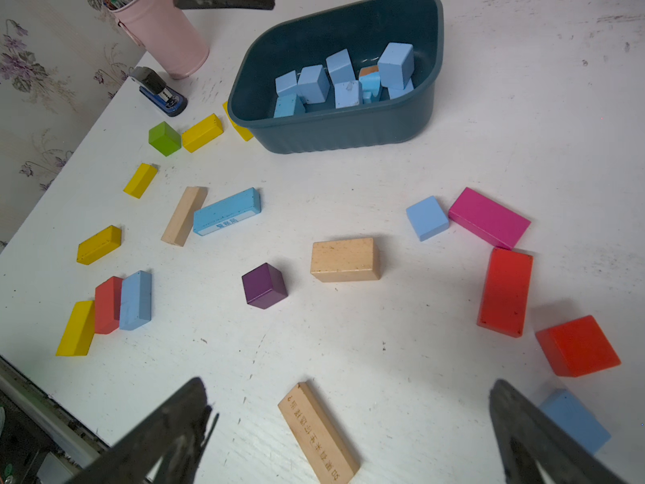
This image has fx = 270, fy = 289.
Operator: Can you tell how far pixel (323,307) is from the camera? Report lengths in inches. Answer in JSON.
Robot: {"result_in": 10.5}
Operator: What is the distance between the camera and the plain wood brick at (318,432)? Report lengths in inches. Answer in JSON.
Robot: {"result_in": 8.4}
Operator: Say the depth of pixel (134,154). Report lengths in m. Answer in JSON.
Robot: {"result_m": 0.496}
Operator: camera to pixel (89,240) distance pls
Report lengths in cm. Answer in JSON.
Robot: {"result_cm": 42.1}
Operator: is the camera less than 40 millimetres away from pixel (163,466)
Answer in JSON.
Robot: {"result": false}
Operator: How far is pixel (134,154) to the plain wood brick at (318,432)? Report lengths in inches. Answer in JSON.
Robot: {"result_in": 20.0}
